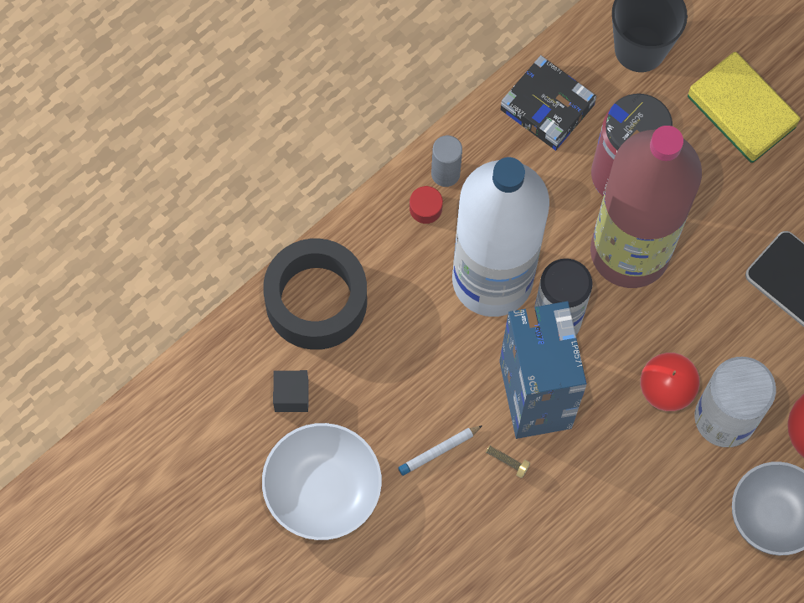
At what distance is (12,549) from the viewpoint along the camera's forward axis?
216.8 centimetres

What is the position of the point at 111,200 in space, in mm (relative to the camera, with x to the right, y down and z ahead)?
(-430, -150, 3095)

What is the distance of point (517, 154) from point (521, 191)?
32.4 centimetres

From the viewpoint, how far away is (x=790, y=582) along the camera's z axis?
7.101 ft

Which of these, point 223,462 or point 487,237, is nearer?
point 487,237

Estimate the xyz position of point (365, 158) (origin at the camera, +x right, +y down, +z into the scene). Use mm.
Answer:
(-54, -213, 3119)

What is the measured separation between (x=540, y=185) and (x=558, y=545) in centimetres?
39.4

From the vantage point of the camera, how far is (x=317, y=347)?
7.324ft

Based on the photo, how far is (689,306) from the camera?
2.257 metres

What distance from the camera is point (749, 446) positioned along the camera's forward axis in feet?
7.248

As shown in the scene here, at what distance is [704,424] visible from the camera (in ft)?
7.138

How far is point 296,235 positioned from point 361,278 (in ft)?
2.878

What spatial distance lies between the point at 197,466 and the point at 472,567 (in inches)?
12.13

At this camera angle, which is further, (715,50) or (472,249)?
(715,50)

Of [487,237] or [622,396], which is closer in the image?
[487,237]

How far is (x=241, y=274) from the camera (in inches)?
120.50

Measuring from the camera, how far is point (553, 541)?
2176 millimetres
